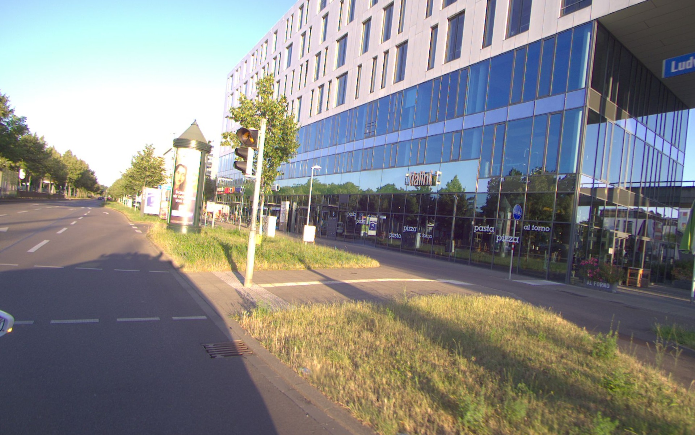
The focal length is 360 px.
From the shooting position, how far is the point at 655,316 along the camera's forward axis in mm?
9539

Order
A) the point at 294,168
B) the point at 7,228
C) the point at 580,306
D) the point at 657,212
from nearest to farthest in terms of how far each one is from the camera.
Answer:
the point at 580,306 < the point at 7,228 < the point at 657,212 < the point at 294,168

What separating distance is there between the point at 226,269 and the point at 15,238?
792 cm

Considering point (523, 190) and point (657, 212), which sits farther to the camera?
point (657, 212)

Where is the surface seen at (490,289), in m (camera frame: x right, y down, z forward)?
(4.36, 1.84, 11.04)

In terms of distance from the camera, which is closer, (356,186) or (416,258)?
(416,258)

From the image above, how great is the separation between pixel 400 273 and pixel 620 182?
1275 cm

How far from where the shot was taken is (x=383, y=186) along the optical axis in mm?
25388

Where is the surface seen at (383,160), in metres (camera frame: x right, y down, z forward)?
(2.50, -4.62, 25.58)

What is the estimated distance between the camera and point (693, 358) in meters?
6.00

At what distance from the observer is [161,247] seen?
1276cm

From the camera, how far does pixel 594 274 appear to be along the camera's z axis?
13908mm

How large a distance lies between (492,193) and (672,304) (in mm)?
8176

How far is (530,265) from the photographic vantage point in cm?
2405

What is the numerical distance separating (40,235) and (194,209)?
5.62m

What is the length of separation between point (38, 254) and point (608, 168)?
2102 centimetres

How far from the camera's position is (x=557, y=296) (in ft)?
35.8

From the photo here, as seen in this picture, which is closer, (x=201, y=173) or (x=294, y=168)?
(x=201, y=173)

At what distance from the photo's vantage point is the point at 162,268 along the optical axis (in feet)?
30.9

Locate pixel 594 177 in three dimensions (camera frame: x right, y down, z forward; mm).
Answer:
(10616, -2095, 15477)

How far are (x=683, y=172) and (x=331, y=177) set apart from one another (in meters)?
24.3

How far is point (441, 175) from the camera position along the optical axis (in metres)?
21.0

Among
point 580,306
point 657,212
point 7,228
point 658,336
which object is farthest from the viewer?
point 657,212
